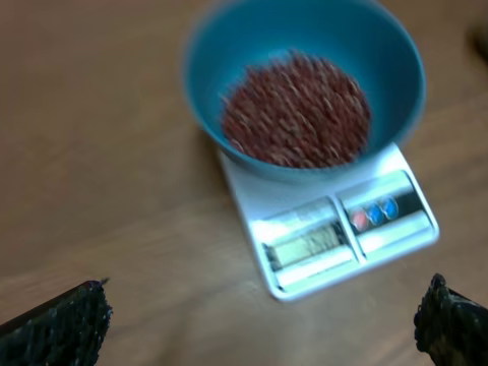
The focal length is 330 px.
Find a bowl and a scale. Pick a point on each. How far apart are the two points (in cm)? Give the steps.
Bowl: pixel (346, 31), depth ≈ 27.5 cm
Scale: pixel (332, 227), depth ≈ 27.1 cm
Gap across the image ≈ 16.4 cm
Depth gap = 27.5 - 27.1 = 0.4 cm
Total distance = √(gap across the image² + depth gap²) = √(16.4² + 0.4²) = 16.4 cm
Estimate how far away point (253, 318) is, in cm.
25.9
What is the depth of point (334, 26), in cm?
27.7
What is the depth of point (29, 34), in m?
0.36
